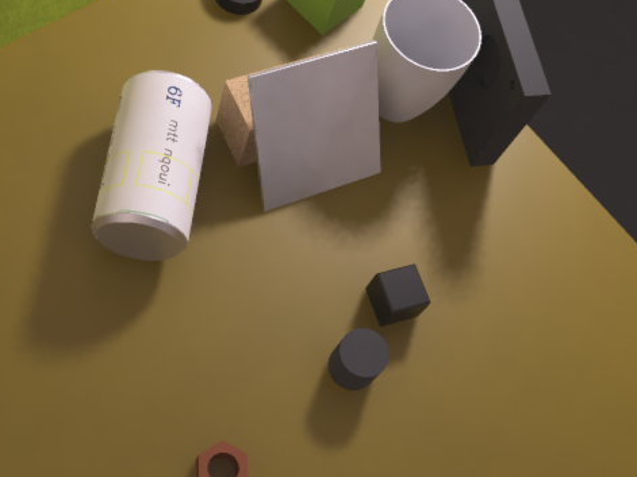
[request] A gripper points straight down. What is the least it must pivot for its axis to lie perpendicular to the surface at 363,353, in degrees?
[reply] 0°
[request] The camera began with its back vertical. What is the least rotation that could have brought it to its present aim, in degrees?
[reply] 61°
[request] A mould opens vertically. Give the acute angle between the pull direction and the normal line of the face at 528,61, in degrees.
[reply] 0°
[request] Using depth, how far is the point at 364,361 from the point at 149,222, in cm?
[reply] 17.3 cm
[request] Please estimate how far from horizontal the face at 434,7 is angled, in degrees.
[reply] 88°
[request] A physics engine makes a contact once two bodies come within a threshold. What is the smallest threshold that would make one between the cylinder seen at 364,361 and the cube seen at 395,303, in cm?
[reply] 2.1 cm
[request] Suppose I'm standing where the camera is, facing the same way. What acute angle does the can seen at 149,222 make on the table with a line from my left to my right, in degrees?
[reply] 84°
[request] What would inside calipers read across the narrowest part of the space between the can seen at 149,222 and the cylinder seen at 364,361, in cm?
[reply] 12.5 cm
